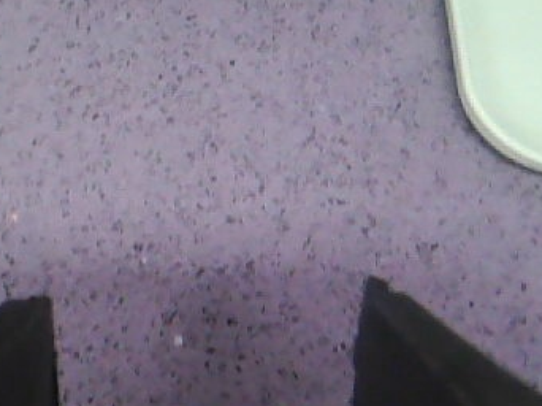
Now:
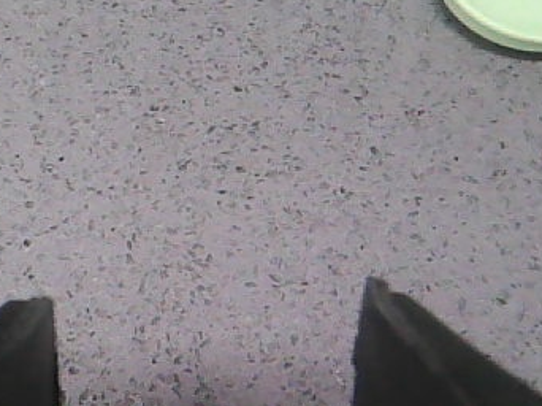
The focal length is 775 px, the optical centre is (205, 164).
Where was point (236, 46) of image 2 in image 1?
[231, 166]
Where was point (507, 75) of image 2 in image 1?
[533, 195]
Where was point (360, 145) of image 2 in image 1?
hidden
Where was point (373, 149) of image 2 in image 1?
hidden
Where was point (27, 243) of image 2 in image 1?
out of view
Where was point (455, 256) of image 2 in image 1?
out of view
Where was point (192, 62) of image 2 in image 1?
[181, 188]
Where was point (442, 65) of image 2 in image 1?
[460, 187]
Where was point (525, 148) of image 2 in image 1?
out of view
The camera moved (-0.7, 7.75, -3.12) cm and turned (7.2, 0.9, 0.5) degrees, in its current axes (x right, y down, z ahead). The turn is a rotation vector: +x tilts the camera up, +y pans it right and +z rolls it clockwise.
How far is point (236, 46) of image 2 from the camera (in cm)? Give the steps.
In image 1: (231, 166)
Lens distortion: small
Without the rotation = (231, 166) rotated by (-7.2, -0.9, -0.5) degrees = (219, 264)
Shift in y = 264 - 46 = 218 px
Pixels from centre = 264 - 164 = 100 px
Depth = (focal length · move down - pixels from centre · move ahead) / shift = (775 · 7.75 - 100 · (-3.12)) / 218 = (6006.25 - (-312)) / 218 = 6318.25 / 218 = 29.0 cm
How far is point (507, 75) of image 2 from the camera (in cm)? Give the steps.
In image 1: (533, 195)
Lens distortion: small
Without the rotation = (533, 195) rotated by (-7.2, -0.9, -0.5) degrees = (523, 290)
Shift in y = 290 - 75 = 215 px
Pixels from centre = 290 - 164 = 126 px
Depth = (focal length · move down - pixels from centre · move ahead) / shift = (775 · 7.75 - 126 · (-3.12)) / 215 = (6006.25 - (-393.12)) / 215 = 6399.37 / 215 = 29.8 cm
